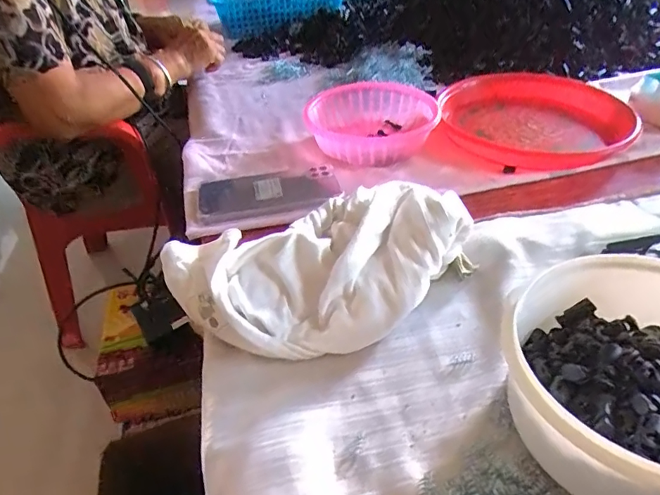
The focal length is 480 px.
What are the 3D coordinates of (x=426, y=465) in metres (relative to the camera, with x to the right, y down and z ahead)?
(0.062, 0.140, 0.307)

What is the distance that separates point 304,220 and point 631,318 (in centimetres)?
28.3

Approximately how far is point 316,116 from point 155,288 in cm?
43.3

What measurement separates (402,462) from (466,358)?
9.9cm

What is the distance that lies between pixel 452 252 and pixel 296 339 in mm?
160

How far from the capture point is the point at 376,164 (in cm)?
60.6

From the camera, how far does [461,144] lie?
0.620 meters

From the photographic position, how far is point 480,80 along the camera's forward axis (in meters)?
0.748

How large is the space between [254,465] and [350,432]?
68 millimetres

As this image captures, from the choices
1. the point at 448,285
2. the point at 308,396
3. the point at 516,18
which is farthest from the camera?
the point at 516,18

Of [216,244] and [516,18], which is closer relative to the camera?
[216,244]

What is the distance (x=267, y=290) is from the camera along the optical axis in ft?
1.341

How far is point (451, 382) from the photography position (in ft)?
1.162

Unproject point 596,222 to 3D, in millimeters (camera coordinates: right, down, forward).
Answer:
(259, -24, 466)

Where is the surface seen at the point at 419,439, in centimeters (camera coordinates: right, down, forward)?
(6.0, 12.9, 32.2)

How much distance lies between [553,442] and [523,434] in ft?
0.079

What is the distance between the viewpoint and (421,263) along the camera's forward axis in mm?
395

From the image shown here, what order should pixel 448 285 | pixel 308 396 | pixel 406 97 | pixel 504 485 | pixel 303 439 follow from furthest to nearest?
pixel 406 97 → pixel 448 285 → pixel 308 396 → pixel 303 439 → pixel 504 485

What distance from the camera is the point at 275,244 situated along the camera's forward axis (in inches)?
16.42

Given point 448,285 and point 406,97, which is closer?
point 448,285

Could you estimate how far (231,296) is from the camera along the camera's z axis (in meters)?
0.388

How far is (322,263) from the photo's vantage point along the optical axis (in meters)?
0.402

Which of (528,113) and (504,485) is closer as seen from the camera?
(504,485)
